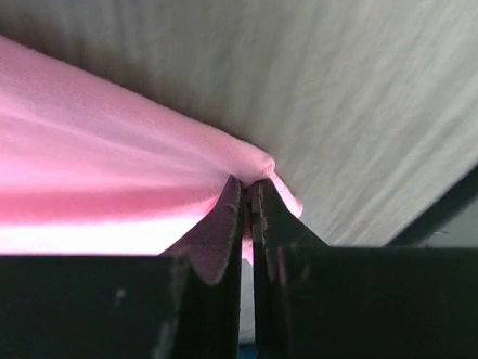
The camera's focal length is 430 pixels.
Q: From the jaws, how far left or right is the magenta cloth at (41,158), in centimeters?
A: Probably 6.0 cm left.
